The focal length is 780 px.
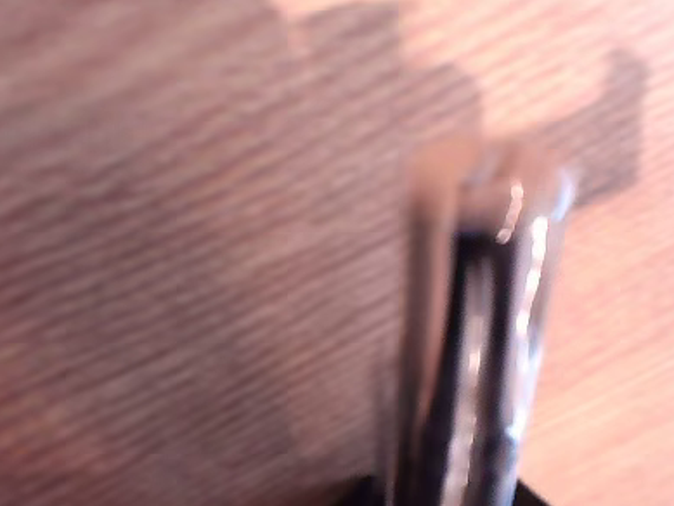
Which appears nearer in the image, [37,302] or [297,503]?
[37,302]

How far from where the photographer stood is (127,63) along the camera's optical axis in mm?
96

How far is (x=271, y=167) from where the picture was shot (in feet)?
0.349

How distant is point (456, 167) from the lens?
11.7 cm

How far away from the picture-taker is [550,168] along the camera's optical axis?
12.4 cm

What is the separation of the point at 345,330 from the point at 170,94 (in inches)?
1.67

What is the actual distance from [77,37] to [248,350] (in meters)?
0.046

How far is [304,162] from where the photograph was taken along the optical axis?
0.108 metres

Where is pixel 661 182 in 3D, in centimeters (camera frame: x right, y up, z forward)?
(5.7, 1.3, 13.5)

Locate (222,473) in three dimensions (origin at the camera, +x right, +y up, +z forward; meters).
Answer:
(-0.017, -0.034, 0.120)

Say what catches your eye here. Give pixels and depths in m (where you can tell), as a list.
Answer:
- table (106, 335): 0.105 m
- metallic laser pointer (472, 402)

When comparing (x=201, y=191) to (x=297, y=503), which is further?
(x=297, y=503)

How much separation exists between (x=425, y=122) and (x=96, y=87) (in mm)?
43

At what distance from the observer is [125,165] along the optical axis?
0.326 feet

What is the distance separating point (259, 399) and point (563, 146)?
0.203 feet

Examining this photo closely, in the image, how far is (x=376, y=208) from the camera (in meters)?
0.114

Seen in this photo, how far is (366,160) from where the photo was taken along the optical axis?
0.365 ft
